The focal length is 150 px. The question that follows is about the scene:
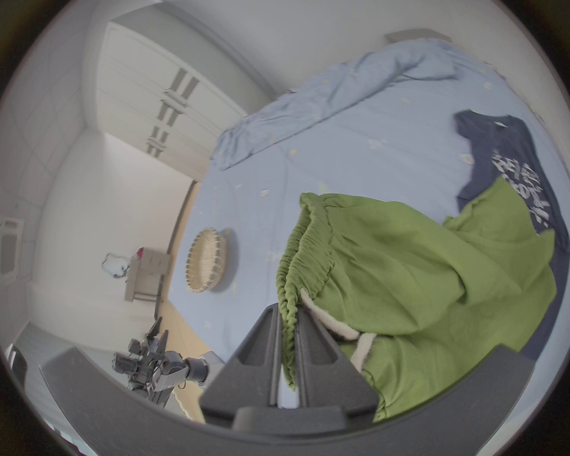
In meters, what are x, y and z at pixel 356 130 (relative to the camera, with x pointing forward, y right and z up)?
(0.399, 0.220, 0.301)

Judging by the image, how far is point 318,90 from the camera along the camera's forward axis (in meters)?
0.506

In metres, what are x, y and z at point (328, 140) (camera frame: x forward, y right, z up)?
(0.454, 0.145, 0.288)

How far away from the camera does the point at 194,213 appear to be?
1.045 metres

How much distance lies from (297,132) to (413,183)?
19.30 inches

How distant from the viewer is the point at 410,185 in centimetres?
26.5

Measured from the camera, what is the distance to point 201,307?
0.585 m

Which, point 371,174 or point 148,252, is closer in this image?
point 371,174

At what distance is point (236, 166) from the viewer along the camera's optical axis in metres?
0.828

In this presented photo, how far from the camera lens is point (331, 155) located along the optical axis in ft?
1.400

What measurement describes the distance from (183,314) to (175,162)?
6.470 ft

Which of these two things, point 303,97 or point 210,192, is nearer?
point 303,97

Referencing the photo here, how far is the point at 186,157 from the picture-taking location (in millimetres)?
1642

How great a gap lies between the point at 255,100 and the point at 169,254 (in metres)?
3.316

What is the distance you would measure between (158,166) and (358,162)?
3655mm

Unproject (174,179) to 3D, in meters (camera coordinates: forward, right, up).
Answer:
(2.721, -2.317, 1.027)

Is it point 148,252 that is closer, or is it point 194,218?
point 194,218

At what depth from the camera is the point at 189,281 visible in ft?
1.879

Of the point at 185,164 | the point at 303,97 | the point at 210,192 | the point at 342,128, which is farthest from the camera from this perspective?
the point at 185,164

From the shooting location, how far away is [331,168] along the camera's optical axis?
1.349 feet

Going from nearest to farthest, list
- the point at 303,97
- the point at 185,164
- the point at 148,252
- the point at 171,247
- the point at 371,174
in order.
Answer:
the point at 371,174
the point at 303,97
the point at 185,164
the point at 148,252
the point at 171,247

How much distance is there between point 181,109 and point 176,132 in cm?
34.3

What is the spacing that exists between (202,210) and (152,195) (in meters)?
2.708
